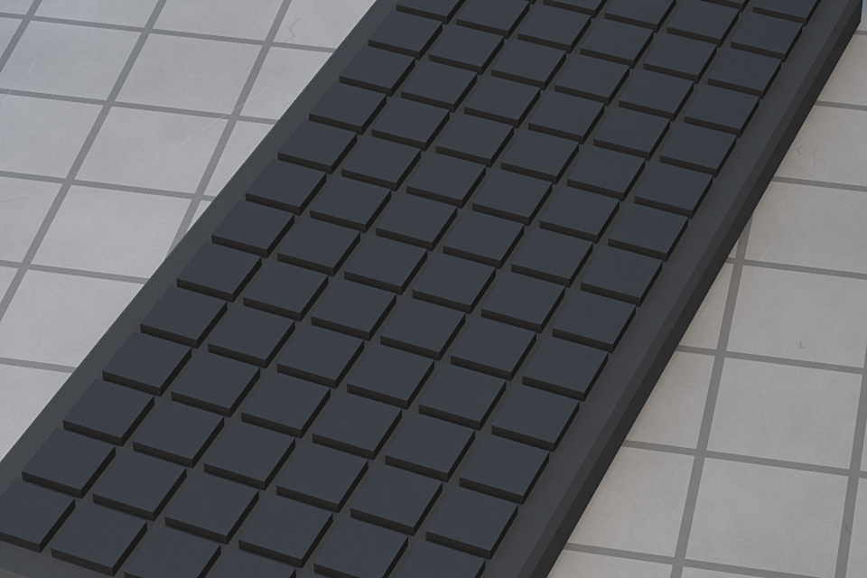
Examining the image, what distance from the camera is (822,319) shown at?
0.68m

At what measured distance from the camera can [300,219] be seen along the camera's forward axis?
693 mm

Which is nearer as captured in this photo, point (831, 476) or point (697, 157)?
point (831, 476)

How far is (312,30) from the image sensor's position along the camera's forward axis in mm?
784

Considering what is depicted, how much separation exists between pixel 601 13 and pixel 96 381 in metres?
0.20

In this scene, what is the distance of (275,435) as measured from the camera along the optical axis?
2.053ft

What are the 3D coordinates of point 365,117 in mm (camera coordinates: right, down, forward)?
(-19, -47, 721)

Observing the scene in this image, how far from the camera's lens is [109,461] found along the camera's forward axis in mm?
624

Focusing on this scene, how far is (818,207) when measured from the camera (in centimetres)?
71.4

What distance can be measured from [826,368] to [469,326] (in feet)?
0.30

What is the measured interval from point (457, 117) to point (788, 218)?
0.09m

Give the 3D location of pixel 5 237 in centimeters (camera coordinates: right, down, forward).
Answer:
(-11.5, -1.4, 71.2)

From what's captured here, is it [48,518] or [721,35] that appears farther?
[721,35]

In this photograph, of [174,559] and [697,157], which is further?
[697,157]

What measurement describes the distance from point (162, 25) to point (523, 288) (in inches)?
7.01

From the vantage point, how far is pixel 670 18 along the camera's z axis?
2.492 feet

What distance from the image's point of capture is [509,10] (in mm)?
759
